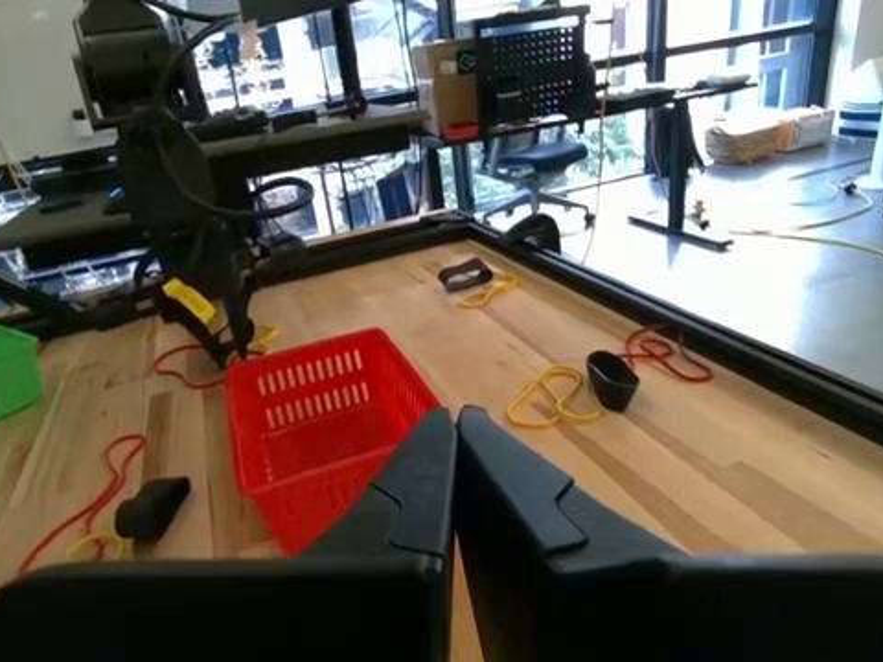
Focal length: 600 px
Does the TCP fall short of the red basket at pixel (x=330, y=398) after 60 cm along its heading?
No
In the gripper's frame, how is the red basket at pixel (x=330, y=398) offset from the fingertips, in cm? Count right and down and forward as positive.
[-6.4, 14.0, 29.4]
